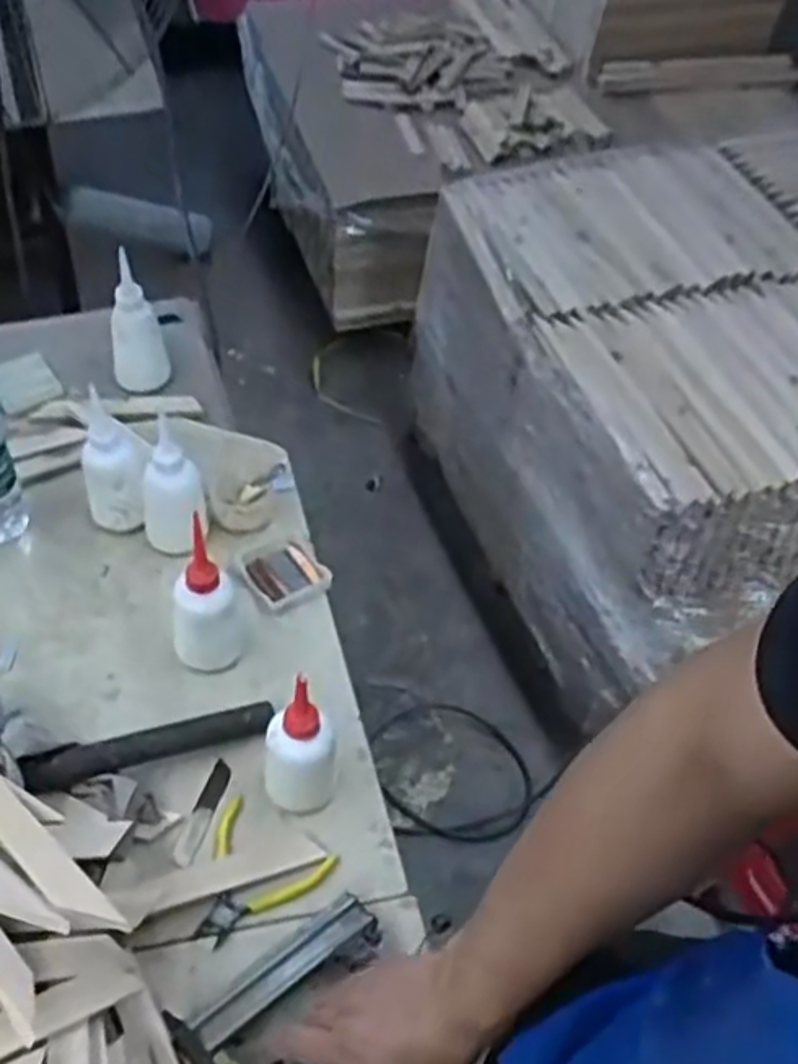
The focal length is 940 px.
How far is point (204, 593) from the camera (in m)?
0.805
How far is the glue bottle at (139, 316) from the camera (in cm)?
105.7
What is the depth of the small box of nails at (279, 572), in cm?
93.1
